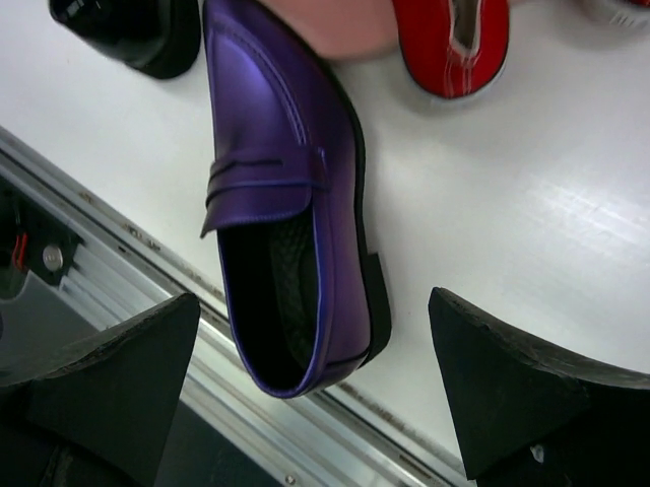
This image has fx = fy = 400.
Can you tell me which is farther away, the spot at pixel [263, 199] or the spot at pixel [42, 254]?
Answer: spot at pixel [42, 254]
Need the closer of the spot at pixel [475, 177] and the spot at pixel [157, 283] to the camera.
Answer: spot at pixel [475, 177]
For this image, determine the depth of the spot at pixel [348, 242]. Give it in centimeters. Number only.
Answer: 26.3
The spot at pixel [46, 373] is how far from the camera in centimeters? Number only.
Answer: 7.5
